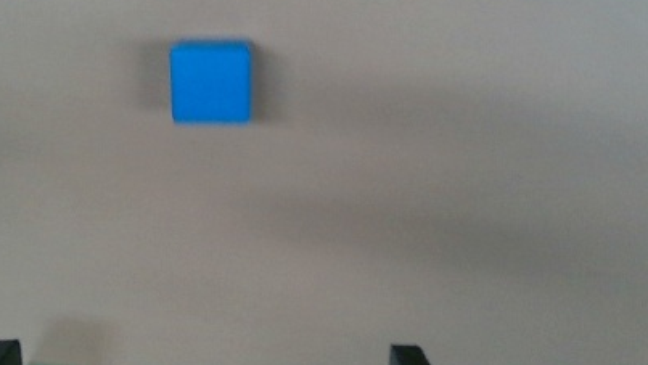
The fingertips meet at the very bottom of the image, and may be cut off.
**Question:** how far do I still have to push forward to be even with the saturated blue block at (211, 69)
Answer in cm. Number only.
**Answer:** 24.0

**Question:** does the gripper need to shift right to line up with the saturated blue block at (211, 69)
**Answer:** Nope.

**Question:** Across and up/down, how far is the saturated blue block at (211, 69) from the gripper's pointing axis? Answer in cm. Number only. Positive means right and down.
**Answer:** -1.3, -7.2

